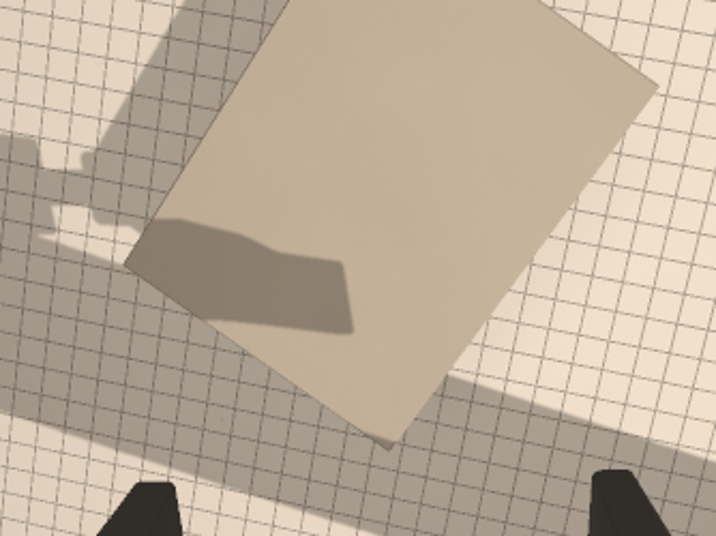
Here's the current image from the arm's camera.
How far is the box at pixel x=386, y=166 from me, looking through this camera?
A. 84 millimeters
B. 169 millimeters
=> B.
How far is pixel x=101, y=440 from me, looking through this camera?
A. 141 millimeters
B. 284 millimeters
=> B.
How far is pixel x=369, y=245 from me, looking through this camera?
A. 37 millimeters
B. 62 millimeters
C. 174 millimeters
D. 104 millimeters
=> C.
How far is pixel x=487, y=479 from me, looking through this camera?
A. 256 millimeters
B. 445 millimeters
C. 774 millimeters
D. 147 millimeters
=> A.
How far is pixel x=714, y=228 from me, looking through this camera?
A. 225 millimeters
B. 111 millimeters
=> A.
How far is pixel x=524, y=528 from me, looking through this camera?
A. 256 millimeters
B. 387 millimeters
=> A.
